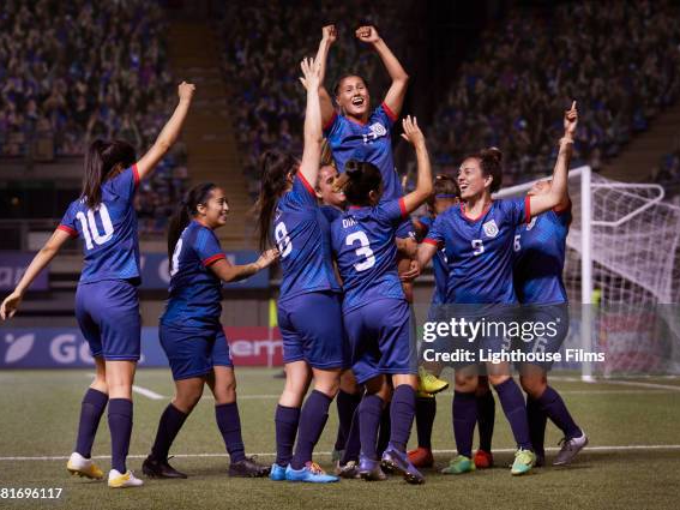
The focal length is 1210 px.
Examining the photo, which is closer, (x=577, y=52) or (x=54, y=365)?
(x=54, y=365)

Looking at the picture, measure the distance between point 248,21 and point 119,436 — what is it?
90.2 ft

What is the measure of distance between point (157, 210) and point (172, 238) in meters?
19.4

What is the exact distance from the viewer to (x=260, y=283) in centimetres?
2638

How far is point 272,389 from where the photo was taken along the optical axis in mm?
16549

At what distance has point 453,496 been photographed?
6385 mm

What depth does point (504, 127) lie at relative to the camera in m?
29.0

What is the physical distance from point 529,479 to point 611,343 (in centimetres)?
684

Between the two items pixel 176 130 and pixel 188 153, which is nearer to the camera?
pixel 176 130

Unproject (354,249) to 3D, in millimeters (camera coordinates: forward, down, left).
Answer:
(7094, -35, -85)

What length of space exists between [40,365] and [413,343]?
63.0 feet

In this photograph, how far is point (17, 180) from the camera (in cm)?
2716

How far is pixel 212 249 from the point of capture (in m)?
7.51

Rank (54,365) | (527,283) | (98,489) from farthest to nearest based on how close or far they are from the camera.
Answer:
(54,365) → (527,283) → (98,489)

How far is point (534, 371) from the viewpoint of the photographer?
763cm

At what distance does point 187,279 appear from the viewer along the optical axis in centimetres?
764

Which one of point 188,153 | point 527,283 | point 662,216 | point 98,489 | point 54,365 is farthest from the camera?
point 188,153

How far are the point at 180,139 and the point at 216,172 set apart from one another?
1592 mm

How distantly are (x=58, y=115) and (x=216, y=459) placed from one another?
70.5 ft

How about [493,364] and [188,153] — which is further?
[188,153]

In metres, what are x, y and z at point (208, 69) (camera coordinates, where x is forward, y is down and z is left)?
(33.17, -5.11, 3.63)

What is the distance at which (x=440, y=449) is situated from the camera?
9022mm

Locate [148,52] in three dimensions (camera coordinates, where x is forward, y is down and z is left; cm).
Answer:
(3120, -524, 496)
